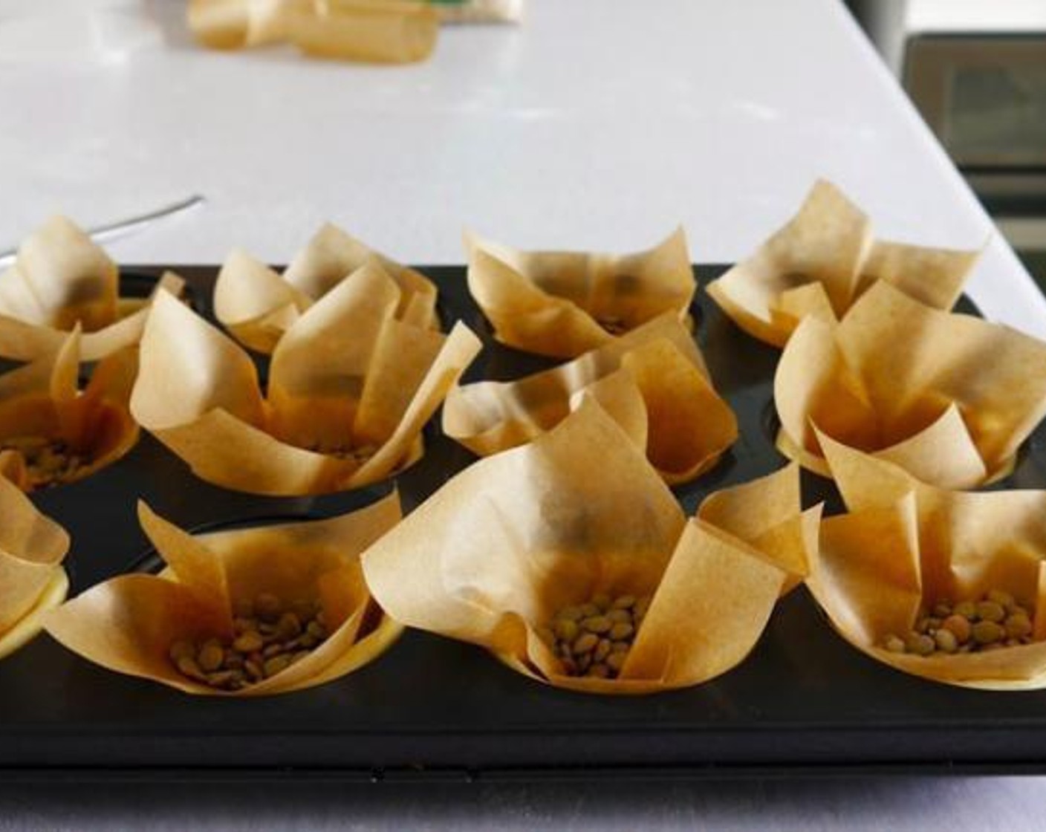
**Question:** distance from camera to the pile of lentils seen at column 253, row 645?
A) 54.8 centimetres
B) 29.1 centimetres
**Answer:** A

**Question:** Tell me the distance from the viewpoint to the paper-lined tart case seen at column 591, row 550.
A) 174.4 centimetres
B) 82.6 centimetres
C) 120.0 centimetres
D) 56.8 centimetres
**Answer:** D

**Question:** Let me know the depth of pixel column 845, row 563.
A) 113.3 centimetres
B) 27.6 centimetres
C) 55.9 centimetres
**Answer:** C

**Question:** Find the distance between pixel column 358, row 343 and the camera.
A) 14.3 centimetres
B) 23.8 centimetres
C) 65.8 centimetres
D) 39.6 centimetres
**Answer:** C

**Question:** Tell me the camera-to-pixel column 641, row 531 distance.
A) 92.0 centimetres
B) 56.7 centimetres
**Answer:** B

